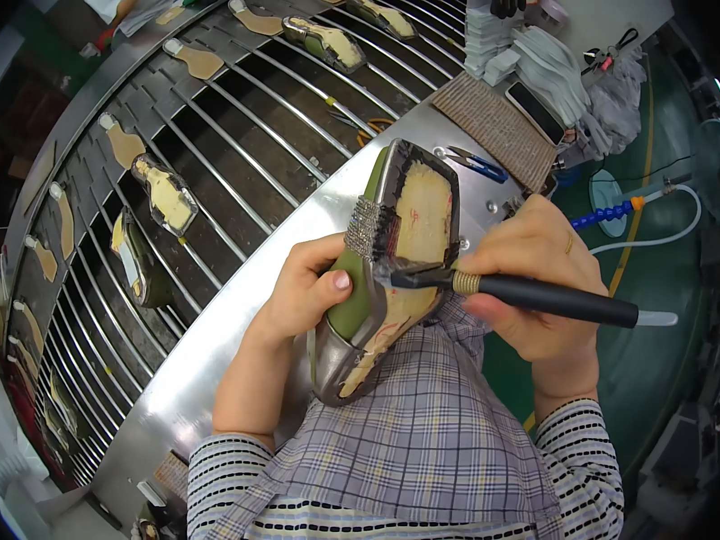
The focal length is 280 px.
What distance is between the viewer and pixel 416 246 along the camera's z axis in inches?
6.65

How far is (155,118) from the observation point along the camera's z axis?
42.7 centimetres

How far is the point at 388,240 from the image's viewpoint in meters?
0.158

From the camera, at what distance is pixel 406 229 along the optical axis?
0.536ft

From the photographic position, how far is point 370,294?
0.568 feet

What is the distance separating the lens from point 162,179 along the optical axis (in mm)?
368

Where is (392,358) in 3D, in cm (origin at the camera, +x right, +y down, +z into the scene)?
(3.6, 9.8, 29.5)

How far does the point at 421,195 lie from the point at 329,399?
18.9 centimetres

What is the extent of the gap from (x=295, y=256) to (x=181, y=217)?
306 mm

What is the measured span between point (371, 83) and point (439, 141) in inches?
15.65

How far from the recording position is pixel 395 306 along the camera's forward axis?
0.179 metres

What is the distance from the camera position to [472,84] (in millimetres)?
420

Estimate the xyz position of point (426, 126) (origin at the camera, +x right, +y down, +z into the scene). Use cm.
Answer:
(11.6, -24.4, 41.7)

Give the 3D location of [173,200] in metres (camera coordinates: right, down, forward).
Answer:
(-0.312, -0.118, 0.377)

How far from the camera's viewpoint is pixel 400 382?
262 mm
